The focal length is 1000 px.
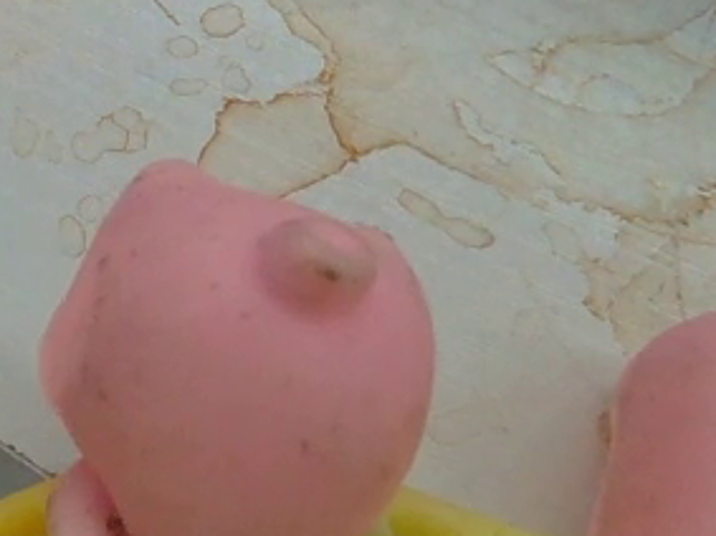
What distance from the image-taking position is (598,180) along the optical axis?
0.119m

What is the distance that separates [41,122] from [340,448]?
2.64 inches

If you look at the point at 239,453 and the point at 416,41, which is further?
the point at 416,41

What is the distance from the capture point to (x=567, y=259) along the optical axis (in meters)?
0.117

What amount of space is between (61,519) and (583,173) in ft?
0.238

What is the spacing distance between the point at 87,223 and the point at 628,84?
0.217ft

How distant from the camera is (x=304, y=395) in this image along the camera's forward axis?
2.63 inches

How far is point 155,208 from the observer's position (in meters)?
0.071

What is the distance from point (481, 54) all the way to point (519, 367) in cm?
3.7

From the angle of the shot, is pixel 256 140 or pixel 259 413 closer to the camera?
pixel 259 413

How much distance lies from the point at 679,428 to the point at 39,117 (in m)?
0.078

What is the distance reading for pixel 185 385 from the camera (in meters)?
0.065

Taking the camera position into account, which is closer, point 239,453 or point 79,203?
point 239,453

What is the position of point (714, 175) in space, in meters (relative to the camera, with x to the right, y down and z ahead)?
(0.040, -0.011, 0.120)

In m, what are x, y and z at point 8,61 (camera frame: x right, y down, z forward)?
(-0.043, -0.026, 0.118)

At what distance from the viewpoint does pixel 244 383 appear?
6.6 cm

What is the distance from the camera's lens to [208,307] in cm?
6.5

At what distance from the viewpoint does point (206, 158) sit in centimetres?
11.7

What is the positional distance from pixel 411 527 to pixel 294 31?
63 mm

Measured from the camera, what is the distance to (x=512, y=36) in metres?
0.123

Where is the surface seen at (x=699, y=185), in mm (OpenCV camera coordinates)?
(38, -10, 120)
